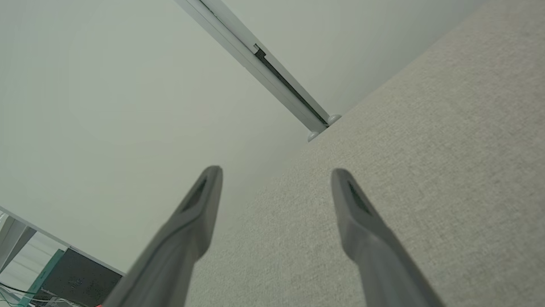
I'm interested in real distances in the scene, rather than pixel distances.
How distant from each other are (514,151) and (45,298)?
7.915ft

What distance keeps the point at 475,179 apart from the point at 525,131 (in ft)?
0.154

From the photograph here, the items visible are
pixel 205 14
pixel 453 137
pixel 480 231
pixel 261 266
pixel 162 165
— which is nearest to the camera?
pixel 480 231

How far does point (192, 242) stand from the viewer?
0.078m

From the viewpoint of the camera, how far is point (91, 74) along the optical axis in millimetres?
696

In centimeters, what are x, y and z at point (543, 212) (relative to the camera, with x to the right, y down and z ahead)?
(15.1, 3.3, 14.5)

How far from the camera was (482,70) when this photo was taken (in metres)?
0.250

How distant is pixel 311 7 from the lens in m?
0.585

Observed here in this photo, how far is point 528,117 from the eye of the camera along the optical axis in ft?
0.610

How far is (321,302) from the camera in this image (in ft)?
0.698

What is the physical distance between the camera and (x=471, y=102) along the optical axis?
233mm

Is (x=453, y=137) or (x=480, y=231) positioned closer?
(x=480, y=231)

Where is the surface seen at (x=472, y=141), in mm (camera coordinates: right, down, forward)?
(154, -9, 207)

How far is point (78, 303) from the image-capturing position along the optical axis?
5.927 ft

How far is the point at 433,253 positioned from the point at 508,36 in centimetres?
22.8

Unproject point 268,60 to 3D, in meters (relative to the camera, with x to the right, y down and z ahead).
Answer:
(-0.009, -0.218, 0.655)

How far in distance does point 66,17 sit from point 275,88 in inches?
19.56

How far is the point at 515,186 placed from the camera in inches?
6.45

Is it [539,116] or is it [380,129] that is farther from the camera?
[380,129]

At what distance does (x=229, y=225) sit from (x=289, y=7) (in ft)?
1.501

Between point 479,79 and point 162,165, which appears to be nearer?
point 479,79

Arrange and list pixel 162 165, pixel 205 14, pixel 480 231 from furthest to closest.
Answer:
pixel 162 165
pixel 205 14
pixel 480 231

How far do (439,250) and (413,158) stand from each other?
89 mm
